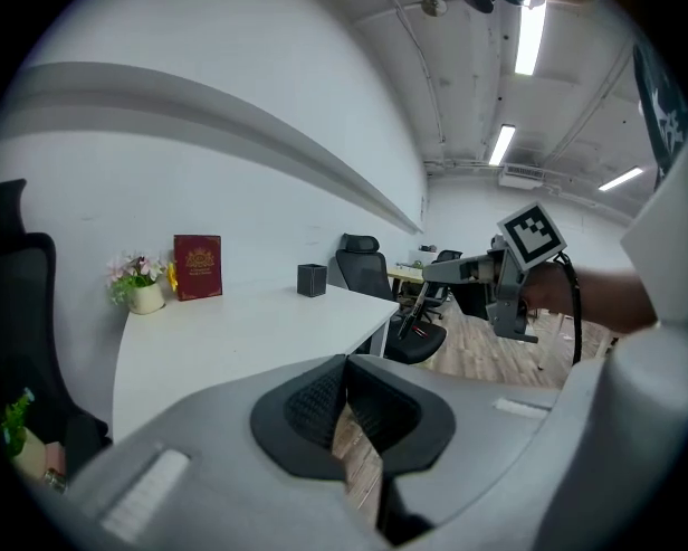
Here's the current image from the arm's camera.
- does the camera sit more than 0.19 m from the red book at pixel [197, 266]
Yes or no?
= yes
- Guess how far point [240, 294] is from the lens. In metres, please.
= 0.582
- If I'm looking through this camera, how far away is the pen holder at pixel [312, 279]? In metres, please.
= 0.628
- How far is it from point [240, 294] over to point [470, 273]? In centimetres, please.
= 68.6
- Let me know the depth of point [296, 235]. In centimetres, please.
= 93.2
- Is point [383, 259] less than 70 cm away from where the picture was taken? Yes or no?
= no
